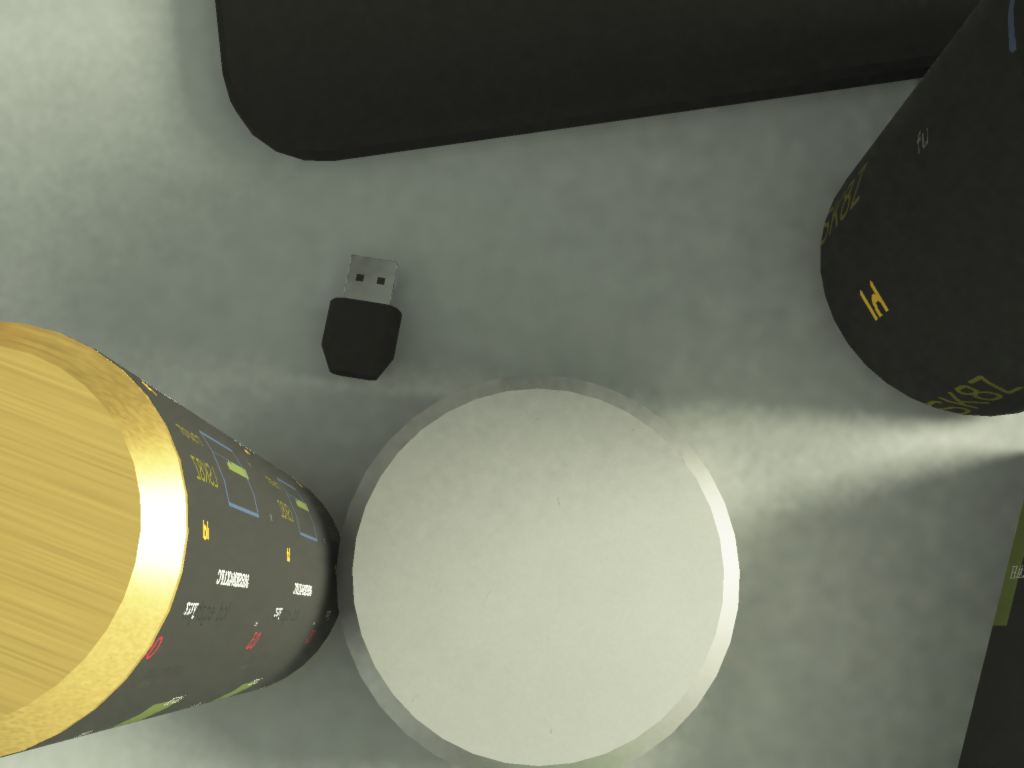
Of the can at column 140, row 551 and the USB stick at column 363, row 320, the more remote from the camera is the USB stick.
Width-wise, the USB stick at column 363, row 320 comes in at 1.8 cm.
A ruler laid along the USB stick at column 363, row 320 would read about 3.1 cm.
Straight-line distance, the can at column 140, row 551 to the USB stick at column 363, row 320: 13.9 cm.
